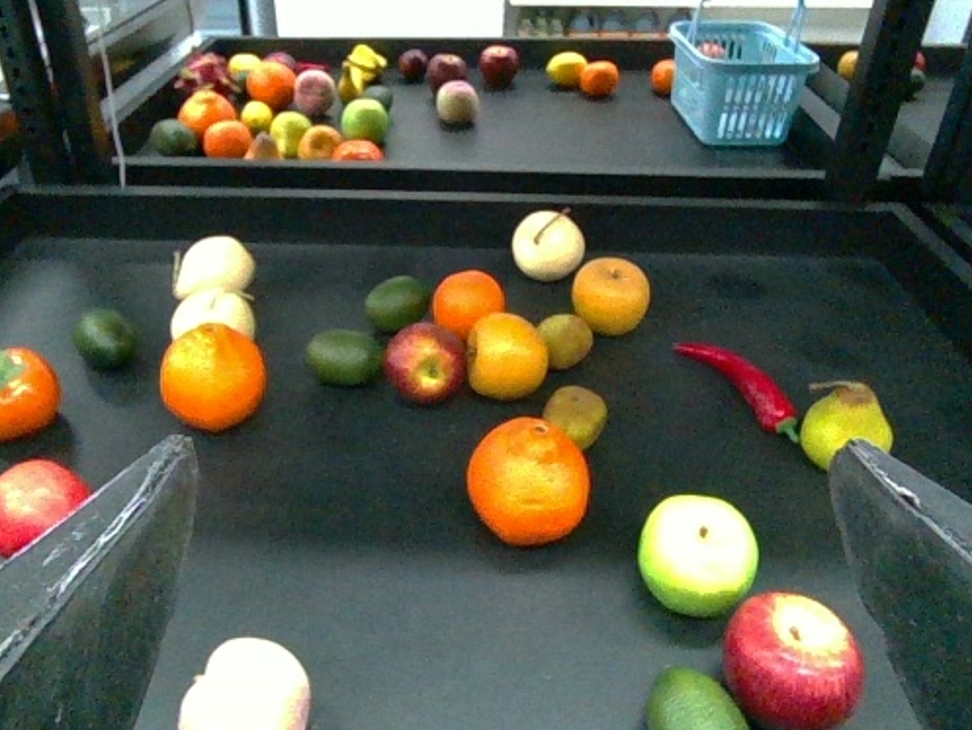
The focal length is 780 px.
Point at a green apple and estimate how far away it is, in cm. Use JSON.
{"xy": [697, 552], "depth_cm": 54.6}
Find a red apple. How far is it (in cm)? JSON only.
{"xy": [791, 660], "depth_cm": 47.0}
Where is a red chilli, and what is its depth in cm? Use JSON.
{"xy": [767, 398], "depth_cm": 74.8}
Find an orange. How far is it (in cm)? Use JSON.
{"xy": [529, 478], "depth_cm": 58.5}
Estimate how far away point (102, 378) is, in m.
0.80
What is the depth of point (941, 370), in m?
0.82
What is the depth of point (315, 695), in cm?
52.0
